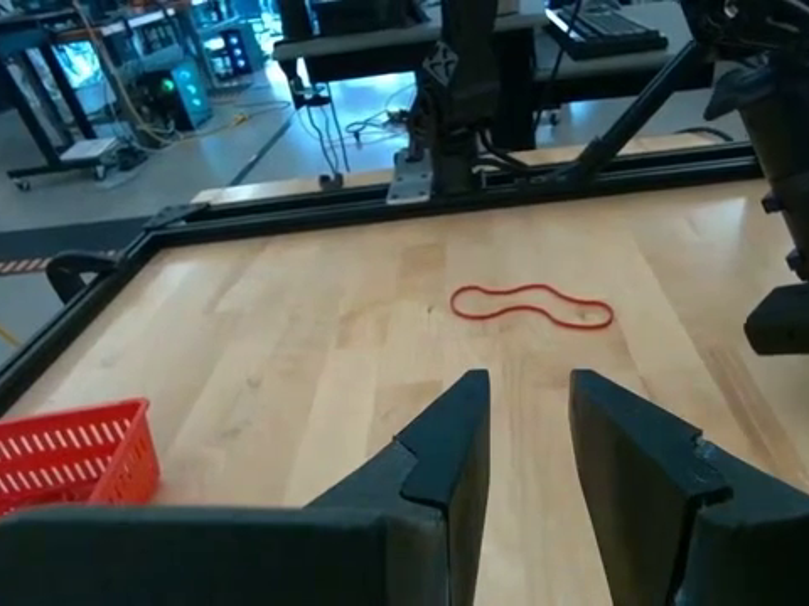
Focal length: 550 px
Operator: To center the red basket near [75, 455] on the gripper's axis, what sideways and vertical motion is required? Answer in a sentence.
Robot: To point right at the red basket near [75, 455], I need to shift 26.5 centimetres to the left and 14.6 centimetres down.
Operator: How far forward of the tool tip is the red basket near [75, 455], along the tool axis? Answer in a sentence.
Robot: The approach depth from the fingertips to the red basket near [75, 455] is about 18.9 centimetres.
